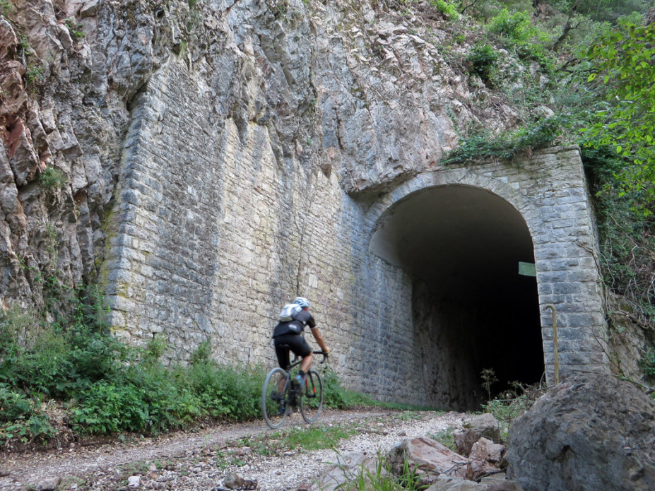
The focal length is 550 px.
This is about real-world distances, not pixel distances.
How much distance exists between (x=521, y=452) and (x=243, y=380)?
489 cm

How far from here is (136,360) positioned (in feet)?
19.2

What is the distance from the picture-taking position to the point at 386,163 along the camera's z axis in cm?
1163

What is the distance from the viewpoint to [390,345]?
1238cm

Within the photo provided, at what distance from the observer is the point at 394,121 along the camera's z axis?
39.1 ft

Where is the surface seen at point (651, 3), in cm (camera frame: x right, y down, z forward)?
(1392, -1041, 2380)

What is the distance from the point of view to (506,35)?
15959 mm

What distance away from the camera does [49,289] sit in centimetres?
559

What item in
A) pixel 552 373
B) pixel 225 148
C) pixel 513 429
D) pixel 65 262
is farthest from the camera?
pixel 552 373

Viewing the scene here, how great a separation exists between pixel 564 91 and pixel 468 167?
5.45 meters

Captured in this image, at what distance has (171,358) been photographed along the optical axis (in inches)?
262

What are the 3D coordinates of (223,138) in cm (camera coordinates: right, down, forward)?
(-154, -159, 816)

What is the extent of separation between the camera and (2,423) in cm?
428

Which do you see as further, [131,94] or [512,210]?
[512,210]

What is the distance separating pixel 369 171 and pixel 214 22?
457 cm

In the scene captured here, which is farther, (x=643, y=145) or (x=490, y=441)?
(x=643, y=145)

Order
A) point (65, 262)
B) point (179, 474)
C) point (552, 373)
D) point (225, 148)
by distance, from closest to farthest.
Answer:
point (179, 474), point (65, 262), point (225, 148), point (552, 373)

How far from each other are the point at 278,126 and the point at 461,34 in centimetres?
784

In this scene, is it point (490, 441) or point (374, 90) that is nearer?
point (490, 441)

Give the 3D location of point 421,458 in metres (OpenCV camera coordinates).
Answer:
(0.54, 1.22, 3.19)

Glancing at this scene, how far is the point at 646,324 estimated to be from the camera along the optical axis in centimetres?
1048

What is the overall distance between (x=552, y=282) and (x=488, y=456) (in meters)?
7.68

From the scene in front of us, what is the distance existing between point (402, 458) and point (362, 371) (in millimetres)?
7892
